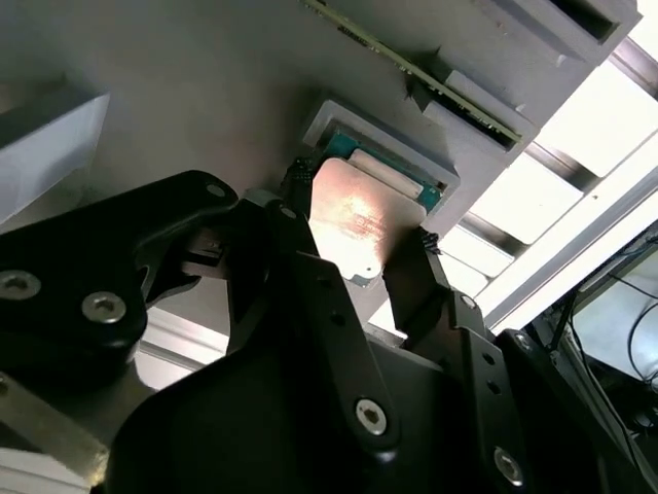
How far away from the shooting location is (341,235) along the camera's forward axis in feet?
0.492

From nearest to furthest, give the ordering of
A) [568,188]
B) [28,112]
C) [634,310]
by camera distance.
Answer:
[28,112], [568,188], [634,310]

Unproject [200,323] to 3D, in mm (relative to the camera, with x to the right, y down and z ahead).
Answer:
(-66, 41, 212)

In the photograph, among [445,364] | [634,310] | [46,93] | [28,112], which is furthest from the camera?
[634,310]

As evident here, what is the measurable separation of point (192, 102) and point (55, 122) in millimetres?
44

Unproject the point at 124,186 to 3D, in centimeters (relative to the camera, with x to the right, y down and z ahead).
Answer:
(-8.3, -2.4, 16.7)

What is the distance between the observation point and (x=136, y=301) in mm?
69

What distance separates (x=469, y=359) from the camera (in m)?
0.089

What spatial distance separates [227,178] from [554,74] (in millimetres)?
124

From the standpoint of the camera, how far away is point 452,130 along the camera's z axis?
12.8cm

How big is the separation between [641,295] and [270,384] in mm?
1367

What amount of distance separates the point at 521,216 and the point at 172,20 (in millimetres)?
156

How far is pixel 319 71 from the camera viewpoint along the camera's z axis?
0.139 metres

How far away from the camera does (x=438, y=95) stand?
0.408 ft

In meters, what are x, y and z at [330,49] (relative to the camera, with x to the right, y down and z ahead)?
(0.001, -0.065, 0.135)

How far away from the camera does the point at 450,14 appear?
0.420 feet

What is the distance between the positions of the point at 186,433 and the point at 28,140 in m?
0.103

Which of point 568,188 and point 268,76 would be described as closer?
point 268,76

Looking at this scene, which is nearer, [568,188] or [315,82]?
[315,82]

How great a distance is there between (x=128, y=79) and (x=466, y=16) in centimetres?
11.6

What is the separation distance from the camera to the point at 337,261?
157 mm

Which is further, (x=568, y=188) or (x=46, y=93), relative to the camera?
(x=568, y=188)

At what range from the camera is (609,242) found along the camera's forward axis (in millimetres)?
184
